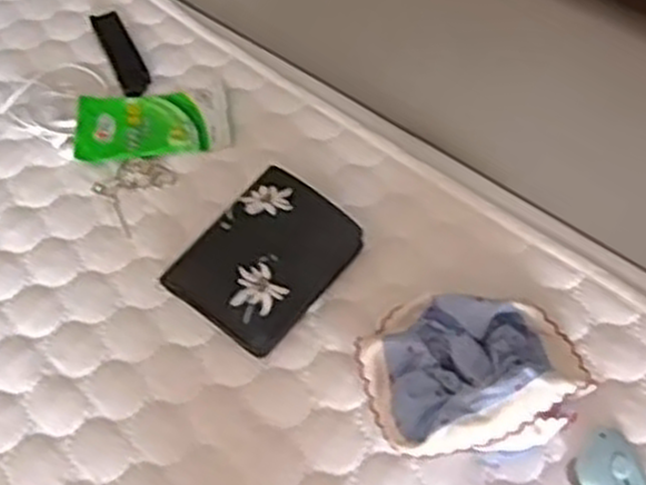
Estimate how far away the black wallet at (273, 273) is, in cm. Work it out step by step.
Edges: (323, 196), (209, 321)
Real span ≈ 11.7 cm
Apparent span = sqrt((323 - 209)^2 + (321 - 196)^2) = 169 px
Focal length ≈ 840 px
Distance = focal length * real span / apparent span = 840 * 11.7 / 169 = 58.2 cm
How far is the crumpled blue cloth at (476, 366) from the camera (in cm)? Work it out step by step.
Edges: (361, 378), (593, 378)
Real span ≈ 14.0 cm
Apparent span = 593 - 361 = 232 px
Distance = focal length * real span / apparent span = 840 * 14.0 / 232 = 50.7 cm
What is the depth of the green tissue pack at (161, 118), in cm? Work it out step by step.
Edges: (72, 132), (230, 117)
Real span ≈ 12.8 cm
Apparent span = sqrt((230 - 72)^2 + (132 - 117)^2) = 159 px
Distance = focal length * real span / apparent span = 840 * 12.8 / 159 = 67.6 cm
